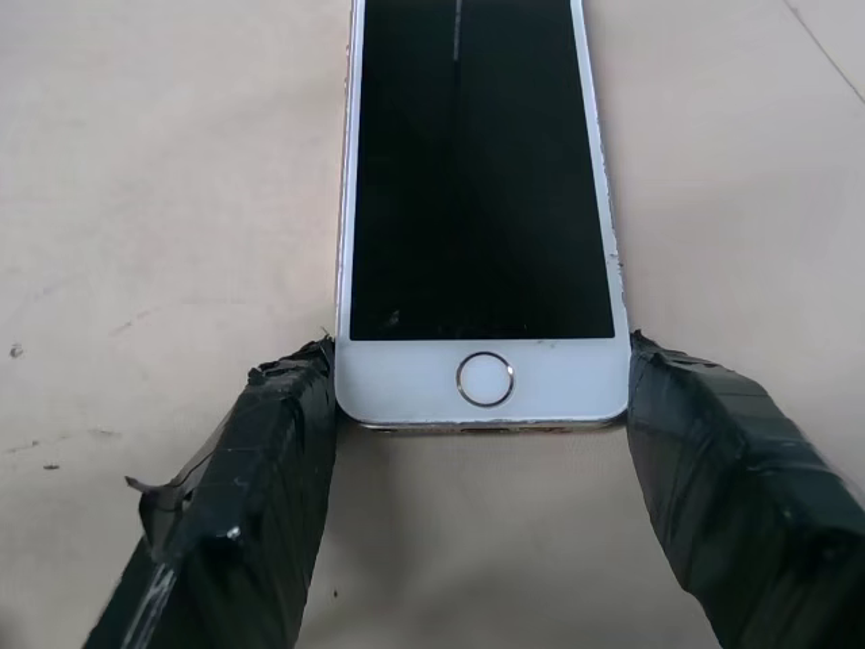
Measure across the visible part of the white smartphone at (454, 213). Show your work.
Physical span ≈ 5.2 cm
Edges: (342, 213), (610, 213)
Span in pixels = 610 - 342 = 268 px
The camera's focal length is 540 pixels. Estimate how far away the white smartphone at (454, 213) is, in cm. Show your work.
Distance = focal length · physical span / span in pixels = 540 · 5.2 / 268 = 10.5 cm
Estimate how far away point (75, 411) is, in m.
0.101
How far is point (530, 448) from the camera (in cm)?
10.1
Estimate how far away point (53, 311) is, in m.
0.108
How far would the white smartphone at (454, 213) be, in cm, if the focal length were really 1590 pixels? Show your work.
Distance = focal length · physical span / span in pixels = 1590 · 5.2 / 268 = 30.9 cm
